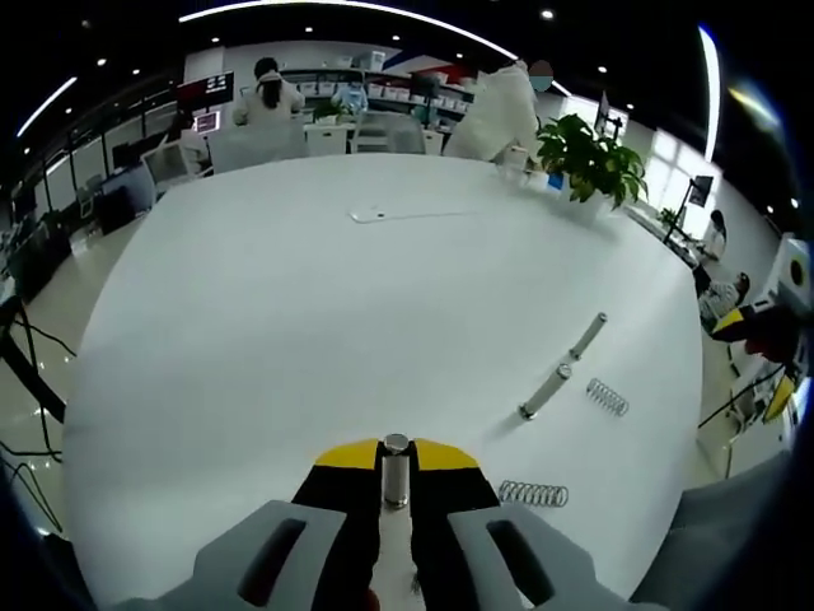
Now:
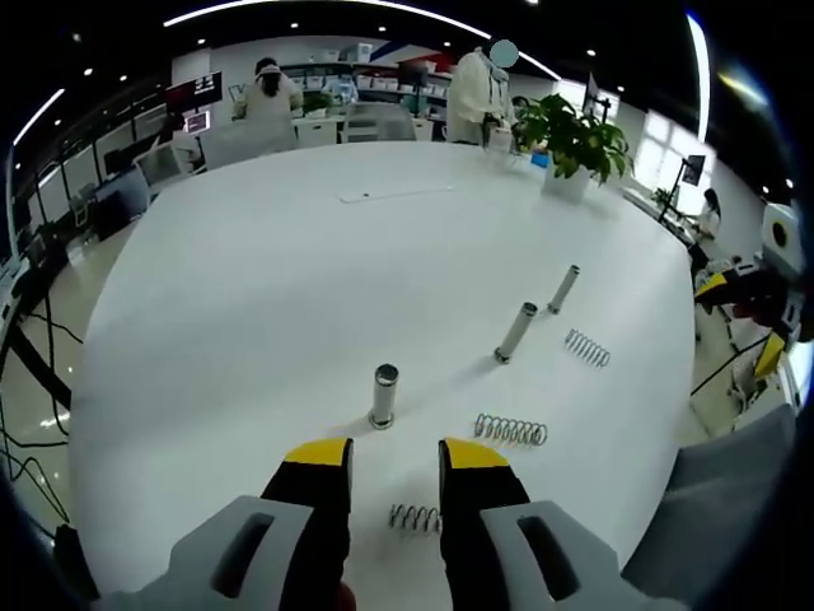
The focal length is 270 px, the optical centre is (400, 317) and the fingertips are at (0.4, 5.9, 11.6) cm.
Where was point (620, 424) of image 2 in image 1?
[632, 476]
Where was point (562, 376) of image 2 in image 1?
[583, 430]
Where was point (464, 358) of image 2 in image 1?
[488, 415]
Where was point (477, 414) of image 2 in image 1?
[502, 480]
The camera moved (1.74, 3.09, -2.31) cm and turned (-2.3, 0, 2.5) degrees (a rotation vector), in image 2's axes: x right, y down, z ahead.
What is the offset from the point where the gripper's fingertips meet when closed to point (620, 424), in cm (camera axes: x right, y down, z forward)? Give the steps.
Same point in image 1: (632, 476)
Lens distortion: too large to triangulate
Estimated depth: about 16.9 cm
Right of the camera: about 19.9 cm
Down from the camera: about 9.7 cm
From the fingertips = (right, down, depth) - fingertips = (19.9, 9.7, 16.9) - (0.4, 5.9, 11.6) = (19.5, 3.8, 5.3) cm
Is that point where the fingertips would close? no
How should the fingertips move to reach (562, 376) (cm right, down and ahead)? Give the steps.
Same point in image 1: (583, 430)
Lens distortion: too large to triangulate
Estimated depth: about 20.6 cm
Right of the camera: about 14.5 cm
Down from the camera: about 5.3 cm
From the fingertips = (right, down, depth) - fingertips = (14.5, 5.3, 20.6) - (0.4, 5.9, 11.6) = (14.1, -0.6, 9.0) cm
Is that point where the fingertips would close? no
